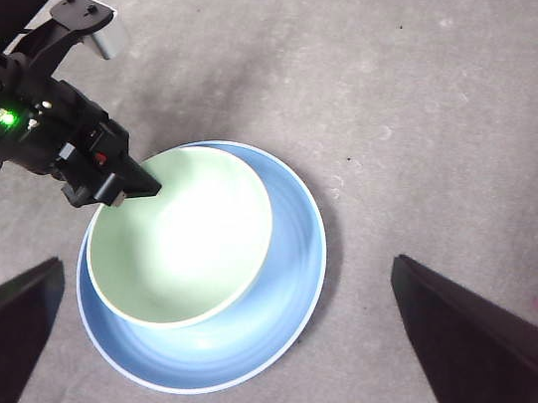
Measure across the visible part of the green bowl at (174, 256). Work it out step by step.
Physical size: about 14.0 cm
Edge pixels: (111, 309), (252, 169)
Size in pixels = sqrt((252 - 111)^2 + (309 - 169)^2) = 199 px
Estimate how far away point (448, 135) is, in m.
0.381
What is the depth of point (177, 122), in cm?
45.3
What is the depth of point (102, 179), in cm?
30.7
